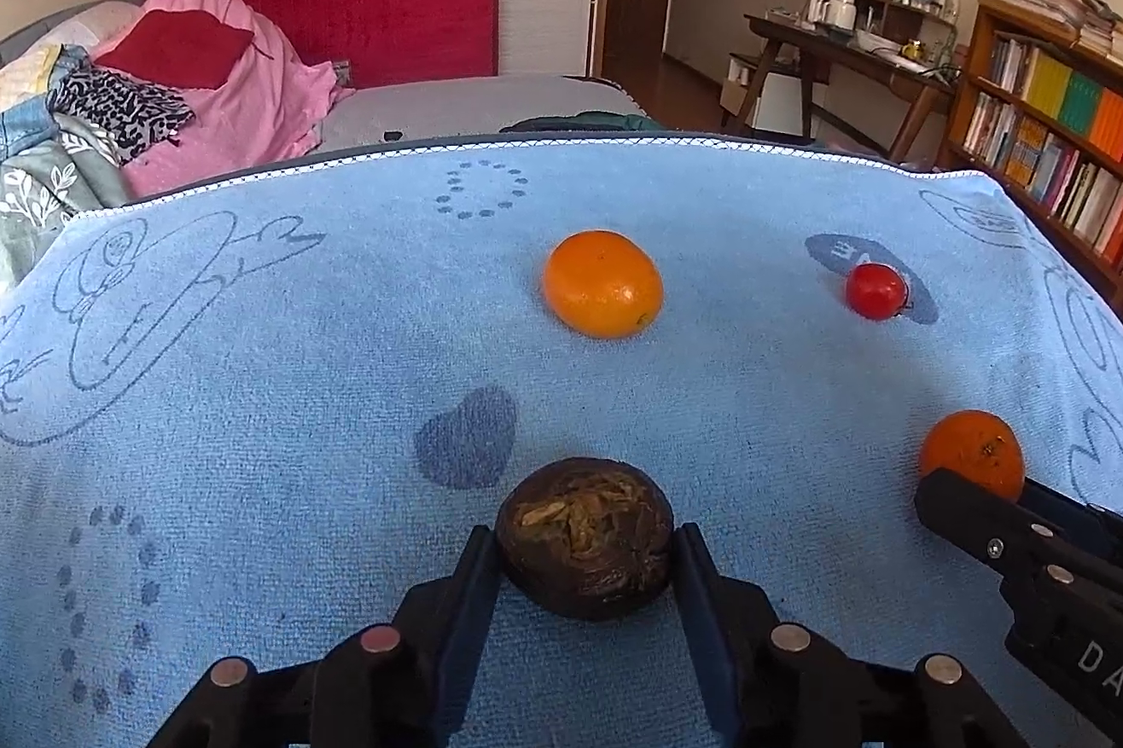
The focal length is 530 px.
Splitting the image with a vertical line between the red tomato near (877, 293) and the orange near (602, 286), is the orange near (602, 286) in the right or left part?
left
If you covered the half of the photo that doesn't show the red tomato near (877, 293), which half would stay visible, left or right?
right
